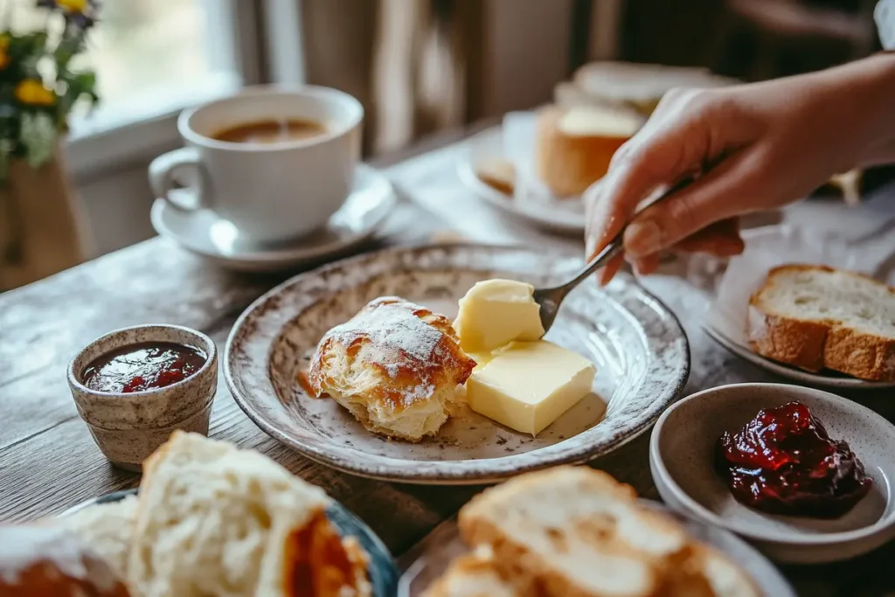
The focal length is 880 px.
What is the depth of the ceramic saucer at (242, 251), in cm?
55.3
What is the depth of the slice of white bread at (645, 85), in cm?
86.6
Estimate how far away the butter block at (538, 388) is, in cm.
39.6
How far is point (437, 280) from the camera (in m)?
0.42
